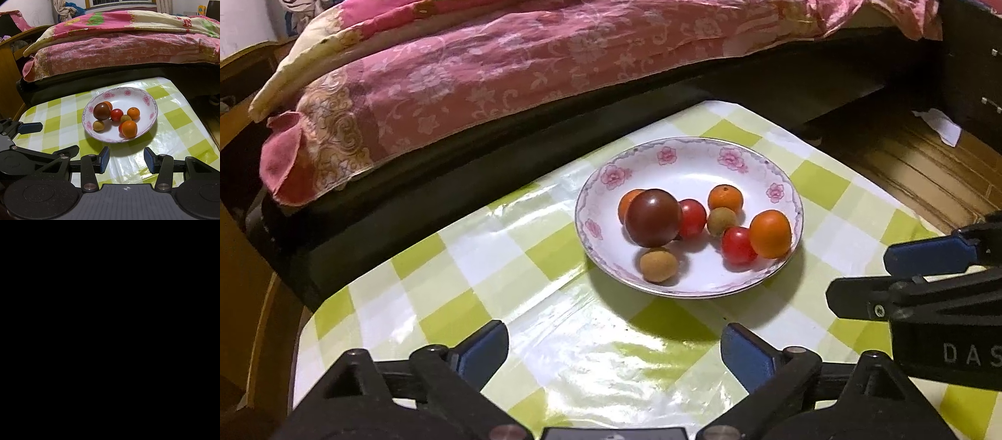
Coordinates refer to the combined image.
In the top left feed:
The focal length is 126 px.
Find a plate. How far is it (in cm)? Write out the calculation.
Pixel: (149, 105)
Edges: (82, 118), (158, 112)
Apparent span = sqrt((158 - 82)**2 + (118 - 112)**2) = 76 px
Actual span ~ 17.7 cm
Depth = focal length * actual span / apparent span = 126 * 17.7 / 76 = 29.3 cm
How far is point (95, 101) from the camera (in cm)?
33.2
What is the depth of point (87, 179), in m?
0.061
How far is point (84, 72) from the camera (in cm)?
37.9
